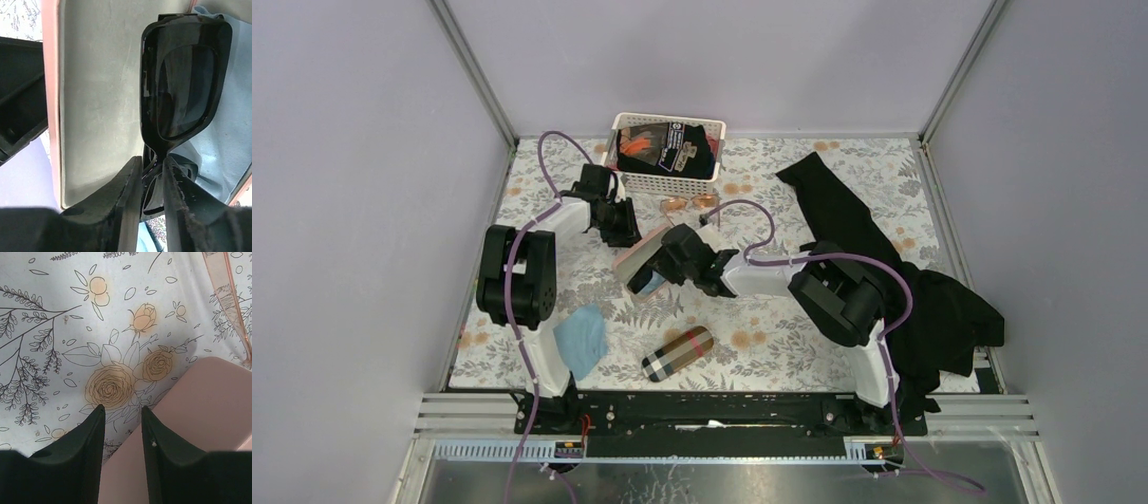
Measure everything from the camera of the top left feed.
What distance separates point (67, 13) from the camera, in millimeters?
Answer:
98
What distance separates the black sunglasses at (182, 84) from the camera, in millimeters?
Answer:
120
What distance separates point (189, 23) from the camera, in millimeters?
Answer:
107
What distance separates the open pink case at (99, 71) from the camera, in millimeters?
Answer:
125
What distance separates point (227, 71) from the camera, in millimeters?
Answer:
137
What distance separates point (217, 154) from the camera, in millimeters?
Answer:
162
